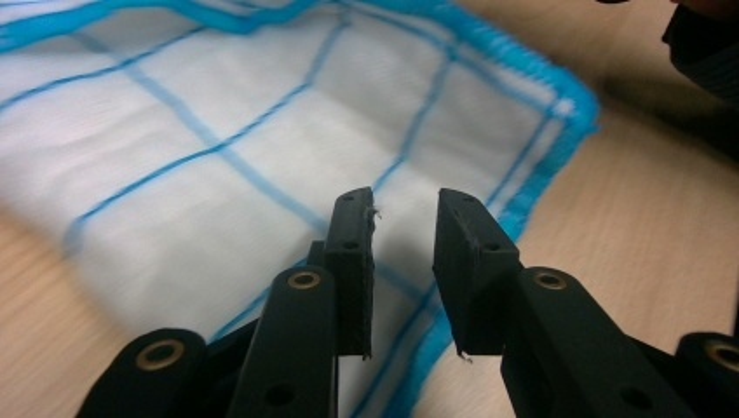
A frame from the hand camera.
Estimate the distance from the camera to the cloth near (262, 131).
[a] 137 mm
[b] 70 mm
[a]
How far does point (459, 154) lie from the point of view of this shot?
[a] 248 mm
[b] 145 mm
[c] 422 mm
[b]
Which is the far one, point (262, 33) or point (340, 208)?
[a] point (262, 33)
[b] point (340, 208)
[a]
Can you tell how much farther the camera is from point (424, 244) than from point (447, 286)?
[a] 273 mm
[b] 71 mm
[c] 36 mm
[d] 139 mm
[c]
